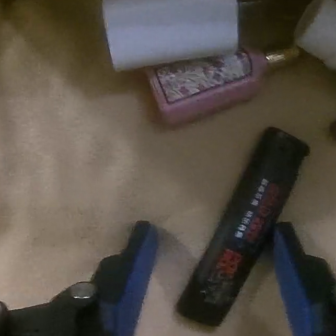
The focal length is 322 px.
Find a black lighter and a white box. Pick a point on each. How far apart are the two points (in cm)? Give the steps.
Black lighter: at (246, 225), depth ≈ 11.2 cm
White box: at (171, 23), depth ≈ 9.4 cm
Offset across the image ≈ 7.1 cm
Depth offset = 11.2 − 9.4 = 1.8 cm
Distance = √(offset across the image² + depth offset²) = √(7.1² + 1.8²) = 7.3 cm
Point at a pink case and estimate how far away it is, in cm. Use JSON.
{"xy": [204, 87], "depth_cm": 11.4}
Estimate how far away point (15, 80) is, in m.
0.12
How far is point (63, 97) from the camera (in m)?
0.12
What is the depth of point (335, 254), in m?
0.12
